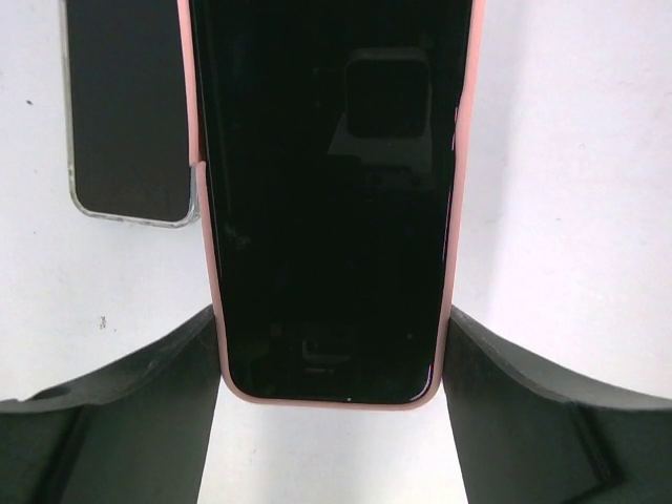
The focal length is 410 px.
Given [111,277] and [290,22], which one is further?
[111,277]

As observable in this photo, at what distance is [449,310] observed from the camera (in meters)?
0.12

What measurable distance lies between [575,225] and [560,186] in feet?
0.06

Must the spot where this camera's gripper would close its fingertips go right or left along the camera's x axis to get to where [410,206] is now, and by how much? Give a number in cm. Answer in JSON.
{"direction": "right", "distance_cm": 2.2}

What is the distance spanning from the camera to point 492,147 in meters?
0.18

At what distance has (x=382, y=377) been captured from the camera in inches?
5.25

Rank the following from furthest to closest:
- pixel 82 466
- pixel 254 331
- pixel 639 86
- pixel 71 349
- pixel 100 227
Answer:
1. pixel 71 349
2. pixel 100 227
3. pixel 639 86
4. pixel 254 331
5. pixel 82 466

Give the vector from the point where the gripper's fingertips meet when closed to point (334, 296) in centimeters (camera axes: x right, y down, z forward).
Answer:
(0.0, -0.5, -2.1)

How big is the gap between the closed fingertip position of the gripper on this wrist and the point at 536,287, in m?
0.10

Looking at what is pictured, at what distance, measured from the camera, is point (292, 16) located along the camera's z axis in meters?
0.10

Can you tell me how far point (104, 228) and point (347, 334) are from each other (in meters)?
0.17

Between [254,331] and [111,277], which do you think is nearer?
[254,331]

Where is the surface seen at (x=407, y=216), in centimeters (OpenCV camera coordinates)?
(2.0, -1.1, 11.9)

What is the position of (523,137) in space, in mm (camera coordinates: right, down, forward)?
(82, -53, 181)

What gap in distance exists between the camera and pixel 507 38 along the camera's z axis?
17.5 centimetres

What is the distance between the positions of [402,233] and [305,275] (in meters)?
0.03

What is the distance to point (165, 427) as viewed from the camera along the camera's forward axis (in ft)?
0.29

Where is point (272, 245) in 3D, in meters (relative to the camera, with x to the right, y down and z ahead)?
(-0.020, -0.003, 0.125)

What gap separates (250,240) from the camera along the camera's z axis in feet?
0.41

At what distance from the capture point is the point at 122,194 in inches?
8.37

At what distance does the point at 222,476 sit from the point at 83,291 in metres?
0.14

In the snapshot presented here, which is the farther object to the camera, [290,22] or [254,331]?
[254,331]

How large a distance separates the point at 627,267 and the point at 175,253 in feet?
0.74

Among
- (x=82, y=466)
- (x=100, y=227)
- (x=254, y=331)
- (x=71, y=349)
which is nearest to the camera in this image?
(x=82, y=466)

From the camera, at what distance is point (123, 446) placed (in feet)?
0.24

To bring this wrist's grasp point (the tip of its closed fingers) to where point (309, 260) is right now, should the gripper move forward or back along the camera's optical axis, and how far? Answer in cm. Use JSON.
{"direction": "back", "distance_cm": 2.4}

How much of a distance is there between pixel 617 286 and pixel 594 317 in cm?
1.8
